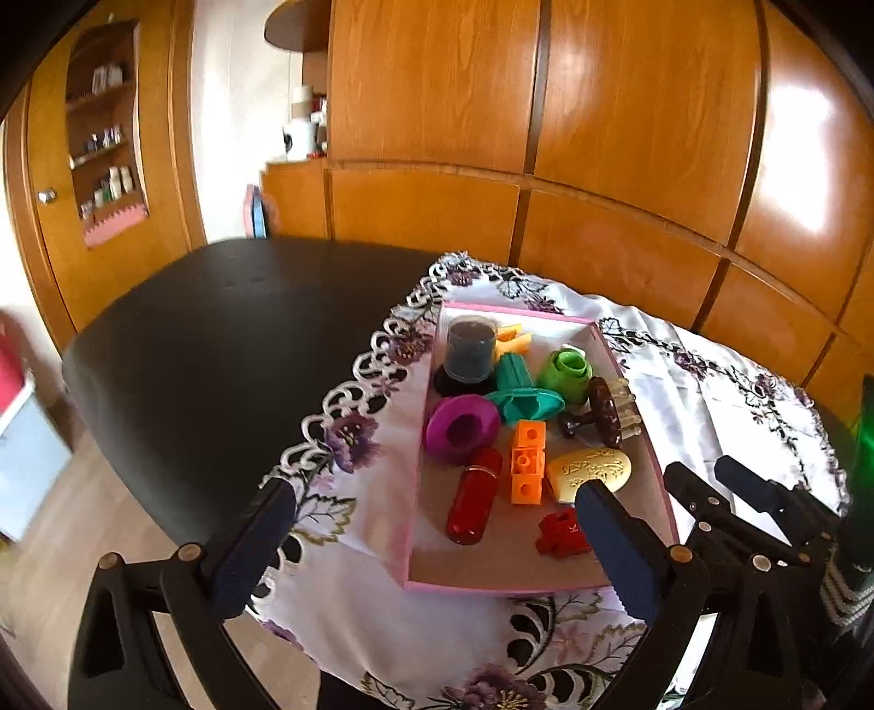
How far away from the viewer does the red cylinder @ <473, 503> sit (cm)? 20.8 cm
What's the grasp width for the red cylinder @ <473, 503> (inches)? 1.0 in
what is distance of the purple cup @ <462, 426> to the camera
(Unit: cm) 25.0 cm
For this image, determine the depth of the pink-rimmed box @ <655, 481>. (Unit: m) 0.220 m
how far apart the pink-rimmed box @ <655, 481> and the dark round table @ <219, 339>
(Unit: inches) 19.8 in
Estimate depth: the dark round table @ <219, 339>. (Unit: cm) 37.2 cm
